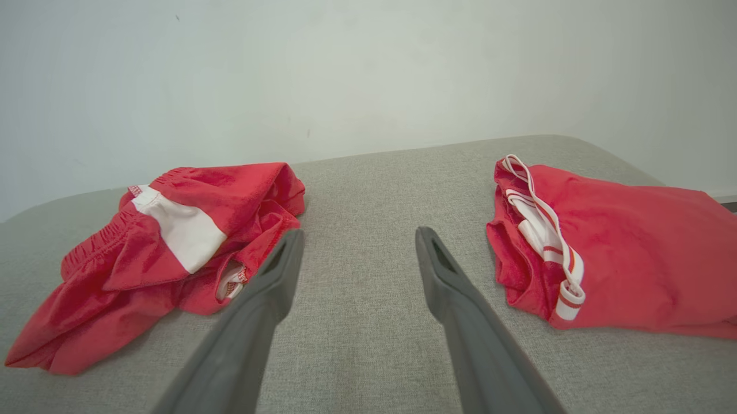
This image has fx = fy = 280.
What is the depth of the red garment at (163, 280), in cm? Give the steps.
Physical size ≈ 9.3 cm
Edge pixels: (105, 226), (198, 313)
Size in the image = √((198 - 105)² + (313 - 226)²) = 127 px
Depth = focal length · physical size / size in the image = 280 · 9.3 / 127 = 20.5 cm
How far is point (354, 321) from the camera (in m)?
0.20
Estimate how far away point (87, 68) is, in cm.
53.4
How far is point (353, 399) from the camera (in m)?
0.17
